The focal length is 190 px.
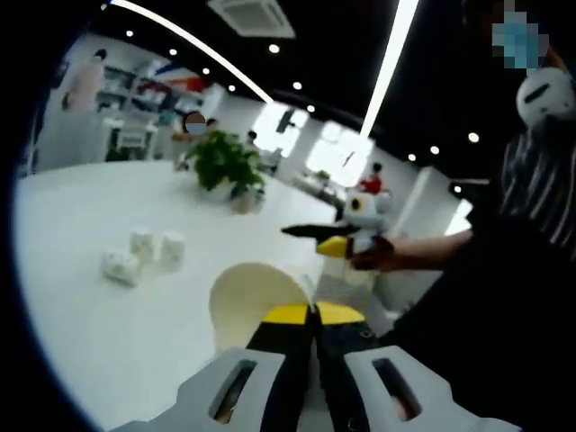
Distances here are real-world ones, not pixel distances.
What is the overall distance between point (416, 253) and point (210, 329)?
1.393 ft

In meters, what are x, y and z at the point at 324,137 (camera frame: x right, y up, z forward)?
(0.461, 2.404, 5.090)

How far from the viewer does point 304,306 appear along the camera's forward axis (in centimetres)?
10.2

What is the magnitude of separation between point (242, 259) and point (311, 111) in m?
5.572

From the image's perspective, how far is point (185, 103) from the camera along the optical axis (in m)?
3.878

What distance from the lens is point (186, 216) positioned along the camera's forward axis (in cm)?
58.5

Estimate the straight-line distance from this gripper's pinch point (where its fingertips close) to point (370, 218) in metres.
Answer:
0.243

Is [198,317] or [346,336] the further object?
[198,317]

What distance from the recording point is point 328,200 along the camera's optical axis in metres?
3.267

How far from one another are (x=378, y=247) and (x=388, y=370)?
0.961ft

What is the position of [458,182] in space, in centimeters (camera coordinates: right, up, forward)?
(425.1, 111.5, 412.2)

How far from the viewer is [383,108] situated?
3.320 m

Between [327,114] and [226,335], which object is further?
[327,114]

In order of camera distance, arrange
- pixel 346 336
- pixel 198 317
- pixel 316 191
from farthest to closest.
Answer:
pixel 316 191 → pixel 198 317 → pixel 346 336

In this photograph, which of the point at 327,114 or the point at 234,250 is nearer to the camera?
the point at 234,250

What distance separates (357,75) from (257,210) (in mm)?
3322

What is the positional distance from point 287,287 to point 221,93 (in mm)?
6880

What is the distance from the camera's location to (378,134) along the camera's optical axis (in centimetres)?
475.6

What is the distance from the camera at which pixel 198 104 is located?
4.289 metres

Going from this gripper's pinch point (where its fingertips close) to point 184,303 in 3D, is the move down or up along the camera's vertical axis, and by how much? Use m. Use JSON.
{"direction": "down", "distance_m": 0.114}

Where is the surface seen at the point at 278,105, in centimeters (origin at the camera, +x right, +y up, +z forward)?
(-90.9, 354.2, 505.3)

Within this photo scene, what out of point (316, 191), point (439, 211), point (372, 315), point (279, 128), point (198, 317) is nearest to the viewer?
point (198, 317)

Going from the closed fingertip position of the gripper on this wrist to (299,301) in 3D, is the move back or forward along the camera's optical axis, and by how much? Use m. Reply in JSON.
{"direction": "back", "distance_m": 0.021}

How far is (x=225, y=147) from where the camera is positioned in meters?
0.729

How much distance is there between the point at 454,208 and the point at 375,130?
3.170m

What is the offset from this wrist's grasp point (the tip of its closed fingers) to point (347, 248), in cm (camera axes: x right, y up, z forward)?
(6.4, 0.8, 16.9)

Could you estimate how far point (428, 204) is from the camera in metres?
4.526
